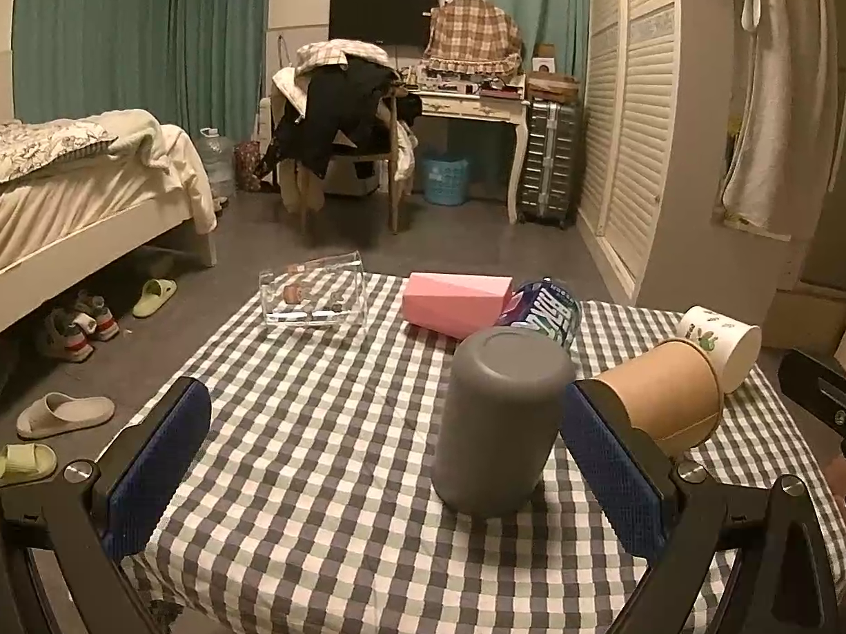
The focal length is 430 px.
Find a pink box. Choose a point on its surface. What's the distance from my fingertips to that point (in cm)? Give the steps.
Where the fingertips would meet: at (382, 372), depth ≈ 13.1 cm
Pink box: at (458, 307), depth ≈ 36.9 cm
Forward = object depth - fingertip depth = 36.9 - 13.1 = 23.8 cm
Right of the fingertips ≈ 6.6 cm
Down from the fingertips ≈ 0.6 cm
Straight-line distance = √(forward² + right² + down²) = √(23.8² + 6.6² + 0.6²) = 24.7 cm
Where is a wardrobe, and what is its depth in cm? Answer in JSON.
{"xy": [665, 23], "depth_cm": 109.3}
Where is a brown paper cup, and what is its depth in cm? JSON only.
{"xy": [669, 388], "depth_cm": 21.4}
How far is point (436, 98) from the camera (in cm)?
222.1
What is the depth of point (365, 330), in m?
0.40
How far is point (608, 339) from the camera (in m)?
0.39
